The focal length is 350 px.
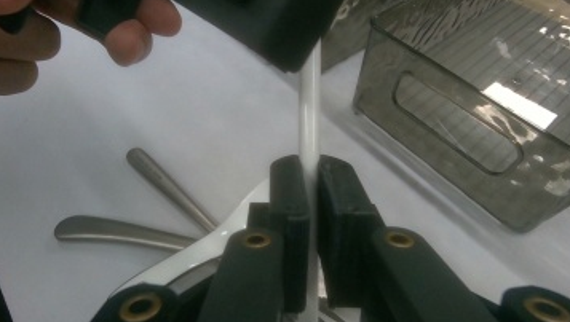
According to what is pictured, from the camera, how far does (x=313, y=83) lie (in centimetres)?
8.4

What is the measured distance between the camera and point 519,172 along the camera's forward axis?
19.4 centimetres

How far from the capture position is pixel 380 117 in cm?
25.9

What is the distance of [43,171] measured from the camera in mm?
244

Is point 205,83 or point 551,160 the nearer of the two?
point 551,160

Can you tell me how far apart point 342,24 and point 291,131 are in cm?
9.3

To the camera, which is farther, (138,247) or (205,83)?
(205,83)

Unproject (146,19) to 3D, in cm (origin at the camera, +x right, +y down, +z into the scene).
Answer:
(-5.5, -5.6, 13.6)

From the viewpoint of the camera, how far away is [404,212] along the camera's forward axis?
231 mm

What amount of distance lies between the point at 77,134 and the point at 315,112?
0.244 metres

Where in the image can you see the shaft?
(308, 118)

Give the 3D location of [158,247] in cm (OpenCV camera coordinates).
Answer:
(-7.7, 5.3, 21.0)

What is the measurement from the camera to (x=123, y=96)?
0.285m

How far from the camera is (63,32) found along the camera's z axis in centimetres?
32.8

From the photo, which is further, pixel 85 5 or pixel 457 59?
pixel 457 59

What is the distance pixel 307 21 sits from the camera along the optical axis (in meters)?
0.076

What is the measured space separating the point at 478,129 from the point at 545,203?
87mm

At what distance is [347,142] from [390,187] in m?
0.046
